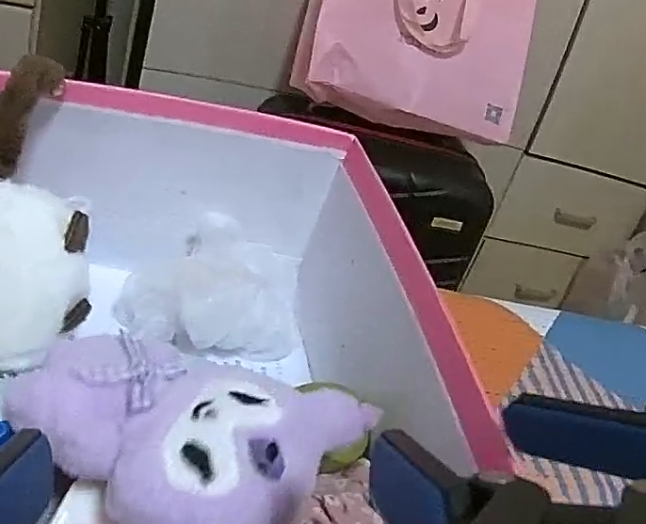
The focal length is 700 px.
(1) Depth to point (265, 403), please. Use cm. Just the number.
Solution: 22
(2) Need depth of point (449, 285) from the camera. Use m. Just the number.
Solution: 1.05
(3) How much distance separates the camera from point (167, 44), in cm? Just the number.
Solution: 100
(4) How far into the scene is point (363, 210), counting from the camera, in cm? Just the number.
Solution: 33
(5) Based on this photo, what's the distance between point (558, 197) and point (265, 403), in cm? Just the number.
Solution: 119
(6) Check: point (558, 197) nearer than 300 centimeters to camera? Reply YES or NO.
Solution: YES
